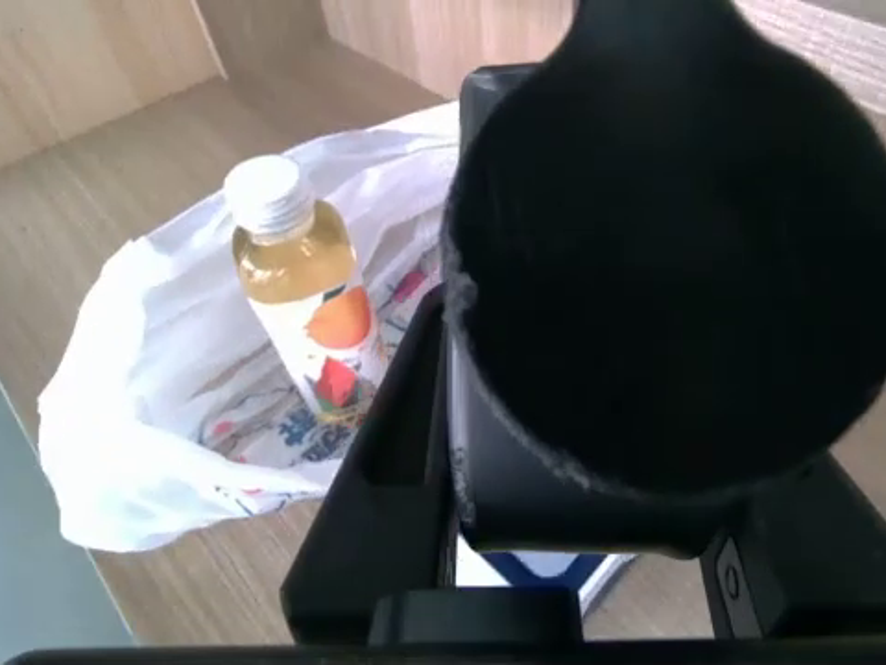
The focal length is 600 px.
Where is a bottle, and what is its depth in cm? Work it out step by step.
Position in the image: (292, 268)
Edges: (251, 305), (357, 270)
Span in pixels = sqrt((357 - 251)^2 + (305 - 270)^2) = 112 px
Real span: about 5.8 cm
Distance = focal length * real span / span in pixels = 600 * 5.8 / 112 = 31.1 cm
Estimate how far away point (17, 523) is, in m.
1.147
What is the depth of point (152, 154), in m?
0.631
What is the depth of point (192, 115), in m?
0.678
